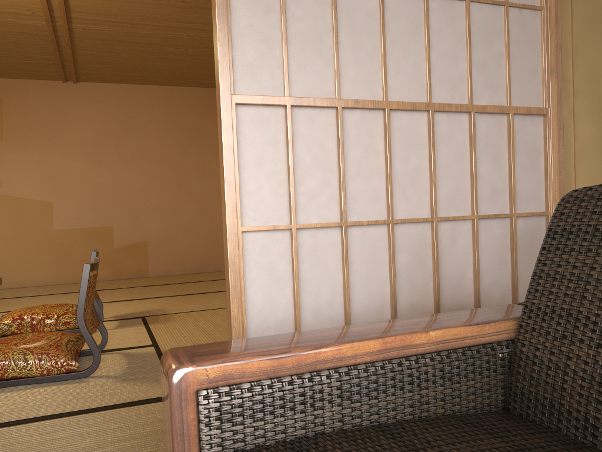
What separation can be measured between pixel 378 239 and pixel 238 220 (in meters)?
1.66

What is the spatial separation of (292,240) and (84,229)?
596 centimetres

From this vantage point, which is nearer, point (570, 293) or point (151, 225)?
point (570, 293)

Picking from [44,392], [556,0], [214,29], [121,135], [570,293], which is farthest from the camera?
[121,135]

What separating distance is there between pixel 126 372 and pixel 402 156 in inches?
73.5

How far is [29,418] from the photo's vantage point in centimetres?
199

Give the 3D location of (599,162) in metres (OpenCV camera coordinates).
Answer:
(0.95, -0.24, 1.66)

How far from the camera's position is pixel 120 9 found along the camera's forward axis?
4343 millimetres

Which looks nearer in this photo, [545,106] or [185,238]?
[545,106]

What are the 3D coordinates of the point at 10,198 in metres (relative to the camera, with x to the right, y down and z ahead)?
(-3.48, -0.46, 6.24)

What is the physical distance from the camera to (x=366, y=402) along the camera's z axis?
84 centimetres

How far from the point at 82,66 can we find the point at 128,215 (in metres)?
1.86

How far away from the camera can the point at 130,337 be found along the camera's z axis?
3.31 meters

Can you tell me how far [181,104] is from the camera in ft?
22.8

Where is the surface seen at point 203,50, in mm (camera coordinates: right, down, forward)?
(-1034, -1957, 5506)

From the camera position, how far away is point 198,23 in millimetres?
4733

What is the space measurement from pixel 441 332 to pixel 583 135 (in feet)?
3.58

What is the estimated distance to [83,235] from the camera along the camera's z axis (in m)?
6.55

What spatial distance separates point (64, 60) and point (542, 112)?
5482mm

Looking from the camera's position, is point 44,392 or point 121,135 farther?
point 121,135

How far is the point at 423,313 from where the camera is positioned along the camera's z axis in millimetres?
2659

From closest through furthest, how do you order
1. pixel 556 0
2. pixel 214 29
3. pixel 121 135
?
pixel 214 29 < pixel 556 0 < pixel 121 135

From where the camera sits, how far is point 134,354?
2.88 meters
